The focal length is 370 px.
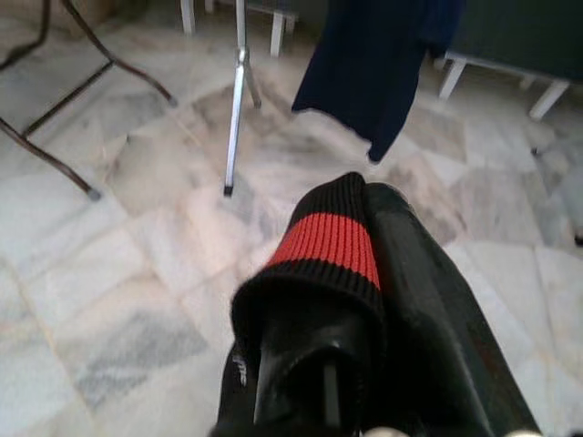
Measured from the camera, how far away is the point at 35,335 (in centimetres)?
75.2

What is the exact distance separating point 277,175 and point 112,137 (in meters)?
0.511

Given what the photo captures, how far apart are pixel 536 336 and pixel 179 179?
100.9 cm

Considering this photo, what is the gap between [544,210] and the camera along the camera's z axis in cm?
116.5

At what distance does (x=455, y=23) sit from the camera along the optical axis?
0.666 metres

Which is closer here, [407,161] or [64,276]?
[64,276]

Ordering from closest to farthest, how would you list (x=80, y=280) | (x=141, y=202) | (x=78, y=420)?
(x=78, y=420) → (x=80, y=280) → (x=141, y=202)

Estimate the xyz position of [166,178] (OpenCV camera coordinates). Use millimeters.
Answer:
(-355, -104, 1036)

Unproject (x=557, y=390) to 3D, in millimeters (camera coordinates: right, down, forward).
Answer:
(601, 394, 836)

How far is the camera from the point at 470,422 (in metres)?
0.077

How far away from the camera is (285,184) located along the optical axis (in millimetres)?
1084

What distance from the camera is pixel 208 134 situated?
3.849 ft

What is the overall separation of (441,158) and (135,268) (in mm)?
1006

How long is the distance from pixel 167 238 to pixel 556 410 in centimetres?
97.2

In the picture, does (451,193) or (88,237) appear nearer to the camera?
(88,237)

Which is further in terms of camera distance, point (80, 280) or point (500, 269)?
point (500, 269)

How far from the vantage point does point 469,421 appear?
77 mm

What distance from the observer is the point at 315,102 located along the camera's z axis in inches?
40.94

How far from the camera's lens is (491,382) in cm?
7.4

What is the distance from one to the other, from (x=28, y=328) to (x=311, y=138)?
90.7cm

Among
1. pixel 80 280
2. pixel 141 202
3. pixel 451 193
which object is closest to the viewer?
pixel 80 280

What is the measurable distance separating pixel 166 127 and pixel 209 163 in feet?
0.700

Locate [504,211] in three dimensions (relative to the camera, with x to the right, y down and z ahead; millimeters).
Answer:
(654, -13, 1137)
